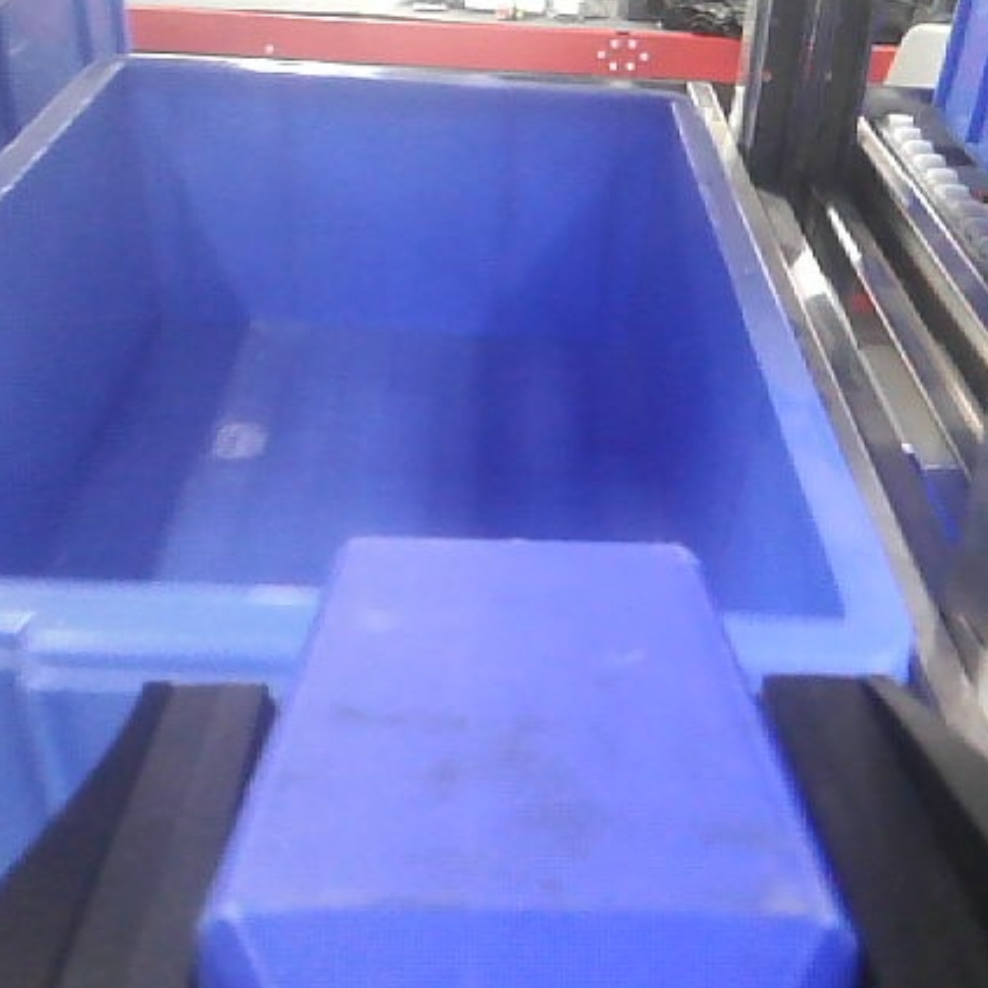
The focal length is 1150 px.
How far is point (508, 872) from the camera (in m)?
0.072
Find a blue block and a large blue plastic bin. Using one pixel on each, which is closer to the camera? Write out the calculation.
Blue block: pixel (524, 825), depth ≈ 7.7 cm
Large blue plastic bin: pixel (5, 8), depth ≈ 90.5 cm
Depths: 7.7 < 90.5
Closer to the camera: blue block
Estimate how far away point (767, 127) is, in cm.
128.1
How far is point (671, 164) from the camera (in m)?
0.674
